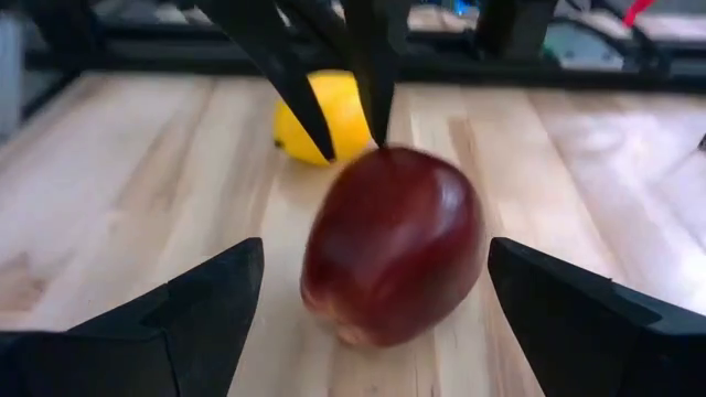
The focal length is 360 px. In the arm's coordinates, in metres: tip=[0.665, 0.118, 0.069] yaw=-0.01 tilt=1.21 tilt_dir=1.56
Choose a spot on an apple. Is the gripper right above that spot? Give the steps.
Apple: at (392, 243)
Where the gripper would land: (385, 268)
Error right in the image ≈ 0.003 m
Error up in the image ≈ 0.007 m
Image right, in the arm's axes = (cos(yaw), sin(yaw)) = (cos(-0.01), sin(-0.01)) = (1.000, -0.010)
Image up, in the arm's axes = (-sin(yaw), cos(yaw)) = (0.010, 1.000)
Move = error right · image right + error up · image up = 0.003 · (1.000, -0.010) + 0.007 · (0.010, 1.000) = (0.003, 0.007) m
Goal = tip + move = (0.665, 0.118) + (0.003, 0.007) = (0.668, 0.125) m
Length of the move = √(0.003² + 0.007²) = 0.008 m
Lined up (within 0.02 m)? 0.008 < 0.02, so yes
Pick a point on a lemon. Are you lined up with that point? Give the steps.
Lemon: at (348, 113)
Where the gripper would land: (385, 268)
Error right in the image ≈ -0.012 m
Error up in the image ≈ 0.117 m
Image right, in the arm's axes = (cos(yaw), sin(yaw)) = (cos(-0.01), sin(-0.01)) = (1.000, -0.010)
Image up, in the arm's axes = (-sin(yaw), cos(yaw)) = (0.010, 1.000)
Move = error right · image right + error up · image up = -0.012 · (1.000, -0.010) + 0.117 · (0.010, 1.000) = (-0.011, 0.117) m
Goal = tip + move = (0.665, 0.118) + (-0.011, 0.117) = (0.654, 0.235) m
Length of the move = √((-0.011)² + 0.117²) = 0.118 m
Lined up (within 0.02 m)? 0.118 ≥ 0.02, so no
